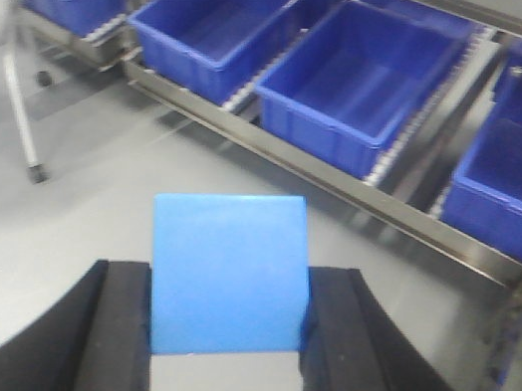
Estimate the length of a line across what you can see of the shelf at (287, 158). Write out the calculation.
Actual size ~ 118.2 cm
Edge pixels: (128, 74), (517, 279)
Size in the image = sqrt((517 - 128)**2 + (279 - 74)**2) = 440 px
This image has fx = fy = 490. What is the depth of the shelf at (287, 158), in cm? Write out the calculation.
Depth = focal length * actual size / size in the image = 490 * 118.2 / 440 = 131.6 cm
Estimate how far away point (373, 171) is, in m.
1.23
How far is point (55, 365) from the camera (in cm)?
8.1
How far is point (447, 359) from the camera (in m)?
1.14
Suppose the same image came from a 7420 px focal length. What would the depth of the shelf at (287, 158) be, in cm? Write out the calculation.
Depth = focal length * actual size / size in the image = 7420 * 118.2 / 440 = 1993.3 cm
